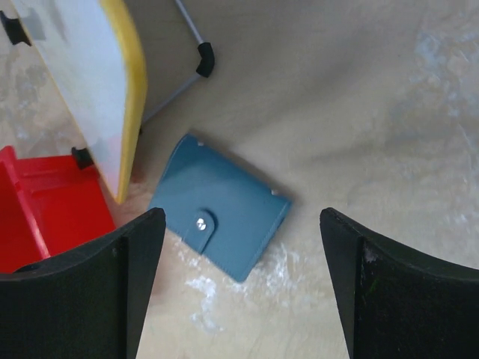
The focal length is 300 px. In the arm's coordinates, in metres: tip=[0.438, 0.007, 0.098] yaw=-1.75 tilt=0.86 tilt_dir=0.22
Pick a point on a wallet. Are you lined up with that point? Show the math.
Wallet: pixel (223, 212)
Going straight down, the gripper lands at: (283, 194)
Error right in the picture ≈ -0.046 m
Error up in the picture ≈ -0.016 m
Picture right, in the arm's axes = (cos(yaw), sin(yaw)) = (cos(-1.75), sin(-1.75)) = (-0.178, -0.984)
Picture up, in the arm's axes = (-sin(yaw), cos(yaw)) = (0.984, -0.178)
Move = error right · picture right + error up · picture up = -0.046 · (-0.178, -0.984) + (-0.016) · (0.984, -0.178) = (-0.008, 0.048) m
New position = tip + move = (0.438, 0.007) + (-0.008, 0.048) = (0.430, 0.055) m
Distance to move = √((-0.008)² + 0.048²) = 0.049 m
Lined up (within 0.02 m)? 0.049 ≥ 0.02, so no
